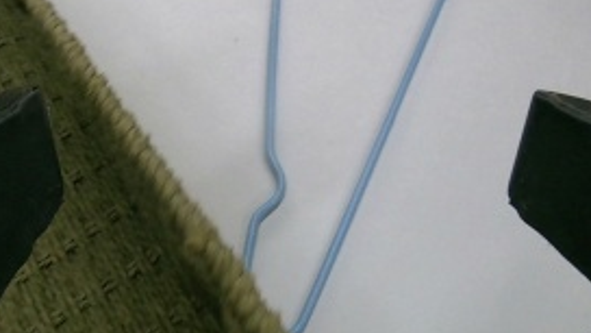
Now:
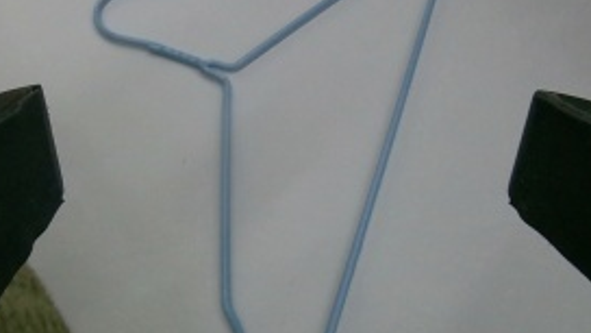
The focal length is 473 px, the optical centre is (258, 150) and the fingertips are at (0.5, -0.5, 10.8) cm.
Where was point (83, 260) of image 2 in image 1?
[143, 107]
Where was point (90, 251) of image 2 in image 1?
[149, 101]
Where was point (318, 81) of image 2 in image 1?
out of view
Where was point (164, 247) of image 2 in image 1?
[215, 104]
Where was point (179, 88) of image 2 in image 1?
out of view
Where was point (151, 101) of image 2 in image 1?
out of view
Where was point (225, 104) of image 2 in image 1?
out of view
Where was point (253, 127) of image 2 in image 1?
[299, 19]
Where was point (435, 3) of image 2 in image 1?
out of view
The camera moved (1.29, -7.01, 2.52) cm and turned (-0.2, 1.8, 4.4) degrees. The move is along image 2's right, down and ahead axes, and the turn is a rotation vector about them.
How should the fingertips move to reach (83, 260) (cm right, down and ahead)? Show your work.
Same point in image 1: (143, 107)
Lens distortion: small
Without the rotation = (143, 107) rotated by (0.2, -1.8, -4.4) degrees = (124, 115)
Parallax in y = 115 - 260 = -145 px
Pixels from centre = 115 - 150 = -35 px
Depth = (focal length * move down - pixels from centre * move ahead) / parallax = (473 * (-7.01) - (-35) * 2.52) / (-145) = (-3315.73 - (-88.2)) / (-145) = -3227.53 / (-145) = 22.3 cm
Right of the camera = (x - centre x) * depth / focal length = (83 - 258) * 22.3 / 473 = -8.3 cm
Down from the camera = (y - centre y) * depth / focal length = (260 - 150) * 22.3 / 473 = 5.2 cm
Offset = (right, down, depth) - fingertips = (-8.3, 5.2, 22.3) - (0.5, -0.5, 10.8) = (-8.8, 5.7, 11.5) cm
Between the fingers? no
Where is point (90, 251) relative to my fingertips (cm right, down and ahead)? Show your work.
Same point in image 1: (149, 101)
Lens distortion: small
Without the rotation = (149, 101) rotated by (0.2, -1.8, -4.4) degrees = (130, 108)
Parallax in y = 108 - 251 = -143 px
Pixels from centre = 108 - 150 = -42 px
Depth = (focal length * move down - pixels from centre * move ahead) / parallax = (473 * (-7.01) - (-42) * 2.52) / (-143) = (-3315.73 - (-105.84)) / (-143) = -3209.89 / (-143) = 22.4 cm
Right of the camera = (x - centre x) * depth / focal length = (90 - 258) * 22.4 / 473 = -8.0 cm
Down from the camera = (y - centre y) * depth / focal length = (251 - 150) * 22.4 / 473 = 4.8 cm
Offset = (right, down, depth) - fingertips = (-8.0, 4.8, 22.4) - (0.5, -0.5, 10.8) = (-8.5, 5.3, 11.6) cm
Between the fingers? no
